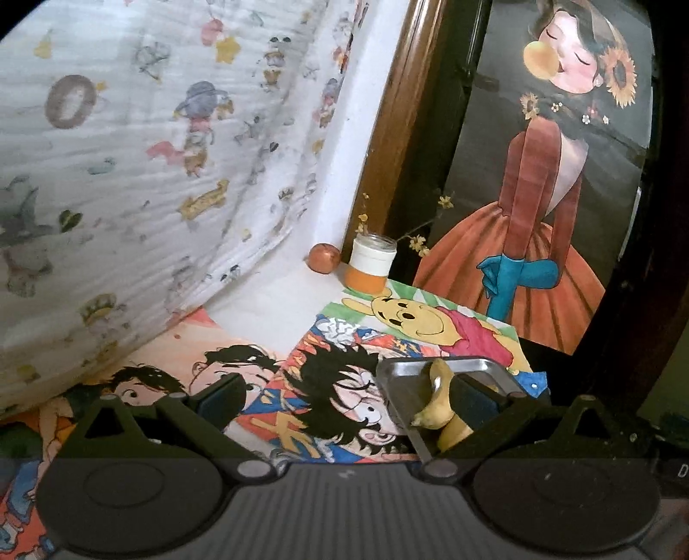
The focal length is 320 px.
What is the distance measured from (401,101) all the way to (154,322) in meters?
0.60

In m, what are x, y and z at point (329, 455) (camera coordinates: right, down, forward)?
(-0.015, 0.132, 0.247)

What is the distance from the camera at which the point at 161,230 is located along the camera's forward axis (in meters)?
0.23

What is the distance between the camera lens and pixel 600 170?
64.8 cm

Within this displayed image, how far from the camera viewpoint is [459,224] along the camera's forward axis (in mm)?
821

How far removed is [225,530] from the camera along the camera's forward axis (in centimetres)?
4.0

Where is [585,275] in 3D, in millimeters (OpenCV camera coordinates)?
(709, -71, 758)

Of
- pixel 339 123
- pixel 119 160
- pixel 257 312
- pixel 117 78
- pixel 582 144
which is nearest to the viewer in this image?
pixel 117 78

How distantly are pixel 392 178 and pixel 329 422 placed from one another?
0.51 m

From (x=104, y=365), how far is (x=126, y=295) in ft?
0.23

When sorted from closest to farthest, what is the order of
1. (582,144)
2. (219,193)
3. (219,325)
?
1. (219,193)
2. (219,325)
3. (582,144)

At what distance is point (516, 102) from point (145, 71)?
885 millimetres

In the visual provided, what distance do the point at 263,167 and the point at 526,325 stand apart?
2.768 feet

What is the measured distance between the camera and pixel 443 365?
0.37m

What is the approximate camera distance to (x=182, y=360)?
29.8 cm

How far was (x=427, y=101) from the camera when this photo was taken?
656 mm

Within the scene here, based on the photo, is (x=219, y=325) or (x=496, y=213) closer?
(x=219, y=325)

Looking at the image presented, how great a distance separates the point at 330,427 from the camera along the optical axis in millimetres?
280

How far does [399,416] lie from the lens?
0.30 meters

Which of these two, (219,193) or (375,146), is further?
(375,146)

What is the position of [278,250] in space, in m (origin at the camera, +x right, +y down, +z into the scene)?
(-0.122, -0.086, 0.555)

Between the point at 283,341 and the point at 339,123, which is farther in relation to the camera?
the point at 339,123
